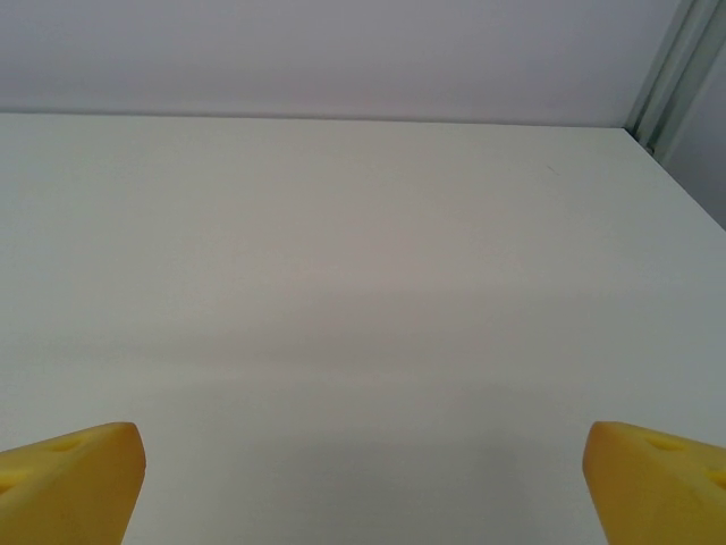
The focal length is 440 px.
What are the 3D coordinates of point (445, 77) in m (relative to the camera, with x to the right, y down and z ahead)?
(0.083, -0.202, 0.459)

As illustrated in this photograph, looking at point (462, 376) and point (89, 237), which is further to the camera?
point (89, 237)

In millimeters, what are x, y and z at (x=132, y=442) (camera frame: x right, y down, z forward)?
(-48, 35, 91)

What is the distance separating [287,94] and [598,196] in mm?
324

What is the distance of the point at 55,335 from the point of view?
0.805 ft

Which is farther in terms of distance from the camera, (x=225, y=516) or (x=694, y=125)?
(x=694, y=125)

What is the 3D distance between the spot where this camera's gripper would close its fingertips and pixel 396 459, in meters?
0.120

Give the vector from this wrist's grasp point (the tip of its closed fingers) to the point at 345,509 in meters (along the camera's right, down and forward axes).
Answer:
(-0.009, 0.064, 0.091)

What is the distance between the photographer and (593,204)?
0.362 meters

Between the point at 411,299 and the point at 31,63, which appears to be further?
the point at 31,63

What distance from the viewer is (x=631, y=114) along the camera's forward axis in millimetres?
478

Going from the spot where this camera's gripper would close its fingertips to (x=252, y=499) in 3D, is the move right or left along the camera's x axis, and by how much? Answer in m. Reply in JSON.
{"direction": "left", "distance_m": 0.049}

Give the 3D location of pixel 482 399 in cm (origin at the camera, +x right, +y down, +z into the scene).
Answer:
(6.0, 6.5, 22.6)

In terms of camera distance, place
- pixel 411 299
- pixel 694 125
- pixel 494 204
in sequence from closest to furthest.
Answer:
1. pixel 411 299
2. pixel 494 204
3. pixel 694 125

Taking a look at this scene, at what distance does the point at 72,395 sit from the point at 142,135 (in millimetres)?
293

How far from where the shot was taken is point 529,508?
0.187m

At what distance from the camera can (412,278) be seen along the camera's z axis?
0.954 ft

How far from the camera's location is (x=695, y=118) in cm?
41.8

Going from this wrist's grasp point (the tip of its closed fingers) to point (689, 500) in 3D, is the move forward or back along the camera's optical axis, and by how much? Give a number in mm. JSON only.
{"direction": "back", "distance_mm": 27}

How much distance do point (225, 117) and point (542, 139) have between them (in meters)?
0.342

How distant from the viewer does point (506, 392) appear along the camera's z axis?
23.0cm

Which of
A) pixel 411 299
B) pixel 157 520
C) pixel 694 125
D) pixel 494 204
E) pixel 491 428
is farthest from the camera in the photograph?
pixel 694 125

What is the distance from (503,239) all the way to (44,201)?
0.350 metres

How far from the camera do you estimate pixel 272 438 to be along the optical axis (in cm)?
20.7

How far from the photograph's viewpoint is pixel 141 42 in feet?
1.435

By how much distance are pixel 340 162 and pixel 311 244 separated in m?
0.118

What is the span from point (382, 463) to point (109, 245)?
236 millimetres
